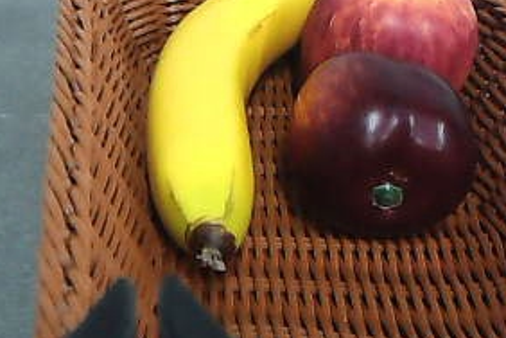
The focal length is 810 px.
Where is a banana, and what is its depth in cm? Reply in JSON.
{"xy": [216, 114], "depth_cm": 29.6}
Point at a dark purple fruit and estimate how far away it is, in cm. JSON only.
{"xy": [381, 144], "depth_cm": 27.2}
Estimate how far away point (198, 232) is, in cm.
25.9
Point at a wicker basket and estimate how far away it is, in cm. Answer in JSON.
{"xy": [83, 141], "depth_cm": 25.5}
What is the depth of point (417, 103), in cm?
27.7
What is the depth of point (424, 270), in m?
0.289
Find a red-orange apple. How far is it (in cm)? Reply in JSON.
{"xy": [390, 17], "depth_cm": 31.8}
